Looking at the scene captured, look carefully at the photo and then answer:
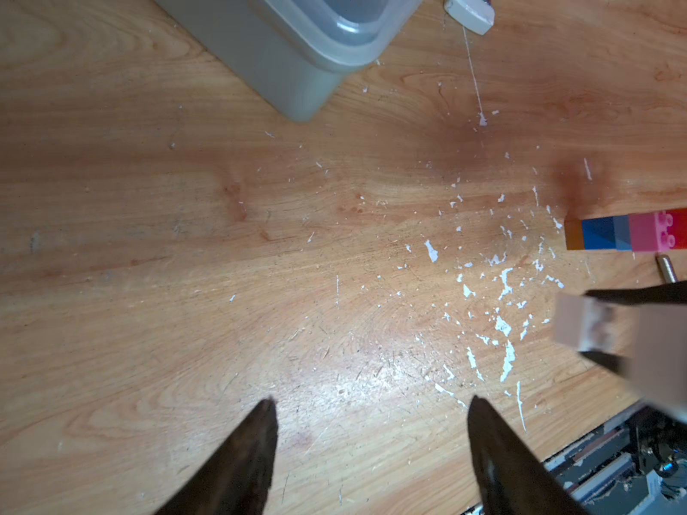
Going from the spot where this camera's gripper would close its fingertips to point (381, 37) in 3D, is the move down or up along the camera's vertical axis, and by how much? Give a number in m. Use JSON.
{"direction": "up", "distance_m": 0.133}

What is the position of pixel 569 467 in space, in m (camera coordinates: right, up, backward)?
(0.259, -0.225, -0.313)

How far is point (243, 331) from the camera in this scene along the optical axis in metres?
0.207

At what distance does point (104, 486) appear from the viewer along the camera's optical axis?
0.184 m

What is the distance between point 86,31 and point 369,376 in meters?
0.283

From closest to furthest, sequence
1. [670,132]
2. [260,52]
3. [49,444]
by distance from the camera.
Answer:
1. [260,52]
2. [49,444]
3. [670,132]

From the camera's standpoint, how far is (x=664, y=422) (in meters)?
0.366

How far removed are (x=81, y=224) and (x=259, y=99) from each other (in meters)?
0.131

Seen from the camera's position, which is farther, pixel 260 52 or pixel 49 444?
pixel 49 444

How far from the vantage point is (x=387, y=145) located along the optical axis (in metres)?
0.244

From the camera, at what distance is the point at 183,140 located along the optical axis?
19.7 centimetres

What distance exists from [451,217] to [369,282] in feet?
0.332

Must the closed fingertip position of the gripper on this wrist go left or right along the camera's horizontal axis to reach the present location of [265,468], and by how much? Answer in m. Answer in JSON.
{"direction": "left", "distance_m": 0.032}

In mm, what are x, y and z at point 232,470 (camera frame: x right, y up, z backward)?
(-25, -46, -71)

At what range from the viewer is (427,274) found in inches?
10.06

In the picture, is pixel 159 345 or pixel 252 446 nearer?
pixel 252 446

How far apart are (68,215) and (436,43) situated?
30.8 cm

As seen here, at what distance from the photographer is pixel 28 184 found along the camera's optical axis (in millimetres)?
174

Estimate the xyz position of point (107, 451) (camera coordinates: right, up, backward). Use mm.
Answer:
(-136, -106, -185)

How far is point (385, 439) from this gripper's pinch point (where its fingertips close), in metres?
0.173

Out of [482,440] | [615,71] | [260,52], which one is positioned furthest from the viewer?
[615,71]

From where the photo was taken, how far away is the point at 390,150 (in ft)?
0.803

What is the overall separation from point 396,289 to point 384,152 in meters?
0.110

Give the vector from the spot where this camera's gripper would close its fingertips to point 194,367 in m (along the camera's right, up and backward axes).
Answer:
(-0.104, -0.019, -0.102)

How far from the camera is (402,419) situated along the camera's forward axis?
0.245 meters

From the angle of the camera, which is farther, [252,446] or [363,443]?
[363,443]

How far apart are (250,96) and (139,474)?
238mm
